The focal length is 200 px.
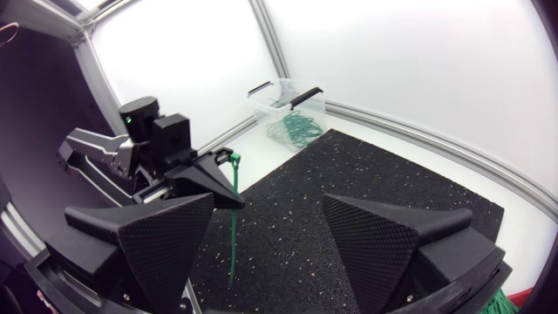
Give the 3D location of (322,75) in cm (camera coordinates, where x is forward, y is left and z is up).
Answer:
(72.7, -20.2, 28.2)

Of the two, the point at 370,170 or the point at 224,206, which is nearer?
the point at 224,206

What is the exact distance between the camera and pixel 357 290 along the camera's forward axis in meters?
0.06

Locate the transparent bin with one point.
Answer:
(288, 105)

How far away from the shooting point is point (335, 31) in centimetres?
54.0

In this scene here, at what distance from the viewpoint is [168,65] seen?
667 millimetres

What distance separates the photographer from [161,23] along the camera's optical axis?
1.915 ft

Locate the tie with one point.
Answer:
[234,219]

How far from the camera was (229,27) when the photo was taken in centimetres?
72.7

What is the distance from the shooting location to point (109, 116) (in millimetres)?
564

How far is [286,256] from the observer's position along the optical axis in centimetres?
35.1

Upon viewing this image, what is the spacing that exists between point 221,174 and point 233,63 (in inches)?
27.51

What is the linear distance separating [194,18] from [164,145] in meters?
0.70

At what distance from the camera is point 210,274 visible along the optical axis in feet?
1.19

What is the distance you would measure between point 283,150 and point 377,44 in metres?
0.45

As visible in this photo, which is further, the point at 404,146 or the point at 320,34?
the point at 320,34

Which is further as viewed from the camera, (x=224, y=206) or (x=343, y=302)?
(x=343, y=302)

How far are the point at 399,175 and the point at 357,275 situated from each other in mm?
422

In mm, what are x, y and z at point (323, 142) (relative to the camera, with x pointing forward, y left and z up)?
(604, -165, 14)
